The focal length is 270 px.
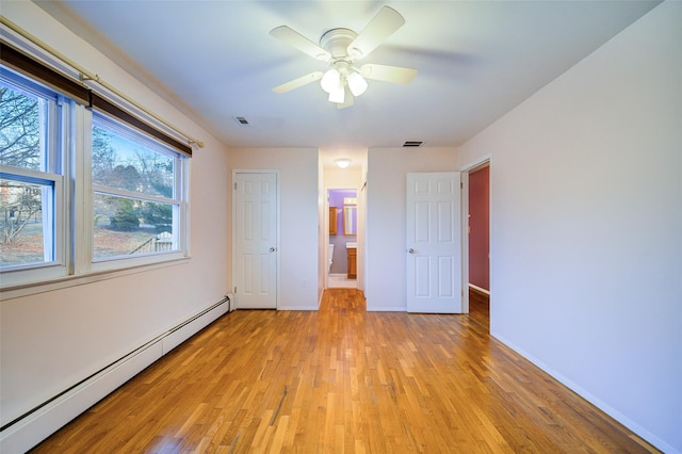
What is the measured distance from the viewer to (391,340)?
301 cm

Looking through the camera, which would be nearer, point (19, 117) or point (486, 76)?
point (19, 117)

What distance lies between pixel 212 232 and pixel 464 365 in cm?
331

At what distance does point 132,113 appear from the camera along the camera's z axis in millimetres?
2225

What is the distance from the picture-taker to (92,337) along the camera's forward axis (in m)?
1.86

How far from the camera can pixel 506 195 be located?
2.95 metres

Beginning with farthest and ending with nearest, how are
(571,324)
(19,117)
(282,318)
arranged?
(282,318) > (571,324) > (19,117)

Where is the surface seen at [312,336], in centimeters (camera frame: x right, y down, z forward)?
(-32, 125, 311)

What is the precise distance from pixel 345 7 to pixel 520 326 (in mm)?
3063

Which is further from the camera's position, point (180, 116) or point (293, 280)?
point (293, 280)

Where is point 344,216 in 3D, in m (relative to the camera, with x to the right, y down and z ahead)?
(0.10, -0.28, 7.44)

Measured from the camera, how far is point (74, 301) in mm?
1742

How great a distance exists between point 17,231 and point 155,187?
1.23 metres

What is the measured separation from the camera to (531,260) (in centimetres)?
257

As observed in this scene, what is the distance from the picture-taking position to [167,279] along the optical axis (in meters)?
2.68

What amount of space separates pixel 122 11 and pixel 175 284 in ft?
7.39

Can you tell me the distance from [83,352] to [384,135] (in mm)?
3558

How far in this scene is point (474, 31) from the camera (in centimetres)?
171

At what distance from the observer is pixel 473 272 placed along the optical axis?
5.69 m

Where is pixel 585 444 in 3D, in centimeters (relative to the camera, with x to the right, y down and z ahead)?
(138, 123, 154)

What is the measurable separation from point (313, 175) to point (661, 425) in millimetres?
3929

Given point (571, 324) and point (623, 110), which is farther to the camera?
point (571, 324)

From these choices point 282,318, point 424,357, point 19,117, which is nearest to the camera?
point 19,117
